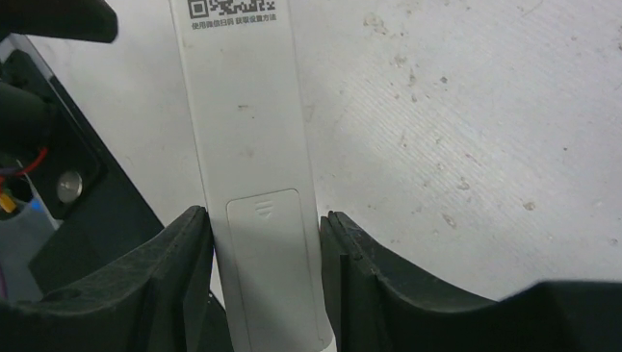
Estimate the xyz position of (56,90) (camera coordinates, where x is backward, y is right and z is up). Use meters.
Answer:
(-0.400, -0.259, 0.087)

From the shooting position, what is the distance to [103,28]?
177 mm

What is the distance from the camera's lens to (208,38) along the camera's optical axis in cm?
11.7

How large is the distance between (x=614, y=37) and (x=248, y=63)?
0.242 meters

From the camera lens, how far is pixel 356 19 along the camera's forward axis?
1.013 feet

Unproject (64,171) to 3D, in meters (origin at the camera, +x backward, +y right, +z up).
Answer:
(-0.368, -0.229, 0.004)

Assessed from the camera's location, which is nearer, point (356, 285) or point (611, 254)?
point (356, 285)

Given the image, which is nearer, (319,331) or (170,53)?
(319,331)

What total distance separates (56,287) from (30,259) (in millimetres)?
45

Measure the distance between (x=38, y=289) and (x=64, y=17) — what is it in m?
0.289

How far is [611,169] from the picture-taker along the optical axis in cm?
24.6

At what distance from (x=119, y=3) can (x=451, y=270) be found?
379 millimetres

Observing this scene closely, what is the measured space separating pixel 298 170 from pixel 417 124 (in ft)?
0.551

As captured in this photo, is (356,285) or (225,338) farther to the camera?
(225,338)

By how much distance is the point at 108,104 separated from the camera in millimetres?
375

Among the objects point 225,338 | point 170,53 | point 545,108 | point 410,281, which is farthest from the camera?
point 170,53

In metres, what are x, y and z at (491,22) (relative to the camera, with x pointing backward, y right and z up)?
(-0.279, 0.117, 0.100)

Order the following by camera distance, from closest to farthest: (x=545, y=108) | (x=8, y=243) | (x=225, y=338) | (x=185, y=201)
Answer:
(x=545, y=108), (x=225, y=338), (x=185, y=201), (x=8, y=243)

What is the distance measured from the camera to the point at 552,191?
253 mm

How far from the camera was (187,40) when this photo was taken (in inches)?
4.56

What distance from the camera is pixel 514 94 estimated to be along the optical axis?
26.8cm

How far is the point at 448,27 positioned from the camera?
28.7 cm

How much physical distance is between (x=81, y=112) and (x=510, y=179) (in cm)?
36.9
